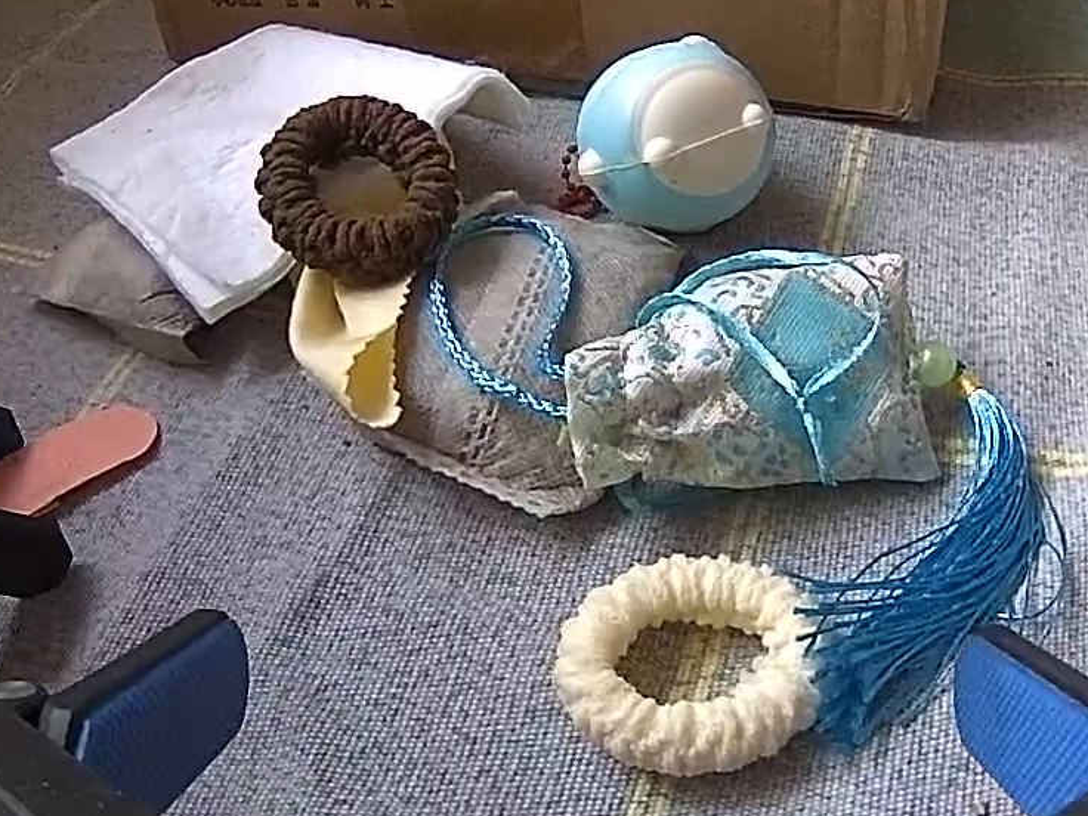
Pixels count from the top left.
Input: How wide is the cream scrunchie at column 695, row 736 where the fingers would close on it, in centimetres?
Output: 4.1 centimetres.
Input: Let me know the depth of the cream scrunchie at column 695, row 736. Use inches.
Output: 6.5 inches.
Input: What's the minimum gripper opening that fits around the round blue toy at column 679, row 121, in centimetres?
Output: 4.5 centimetres.
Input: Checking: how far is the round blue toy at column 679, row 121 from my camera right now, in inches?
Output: 9.5 inches.
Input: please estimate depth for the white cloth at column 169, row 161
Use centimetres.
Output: 26.0 centimetres.
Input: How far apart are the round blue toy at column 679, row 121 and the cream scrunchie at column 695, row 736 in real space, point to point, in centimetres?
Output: 13.6 centimetres.
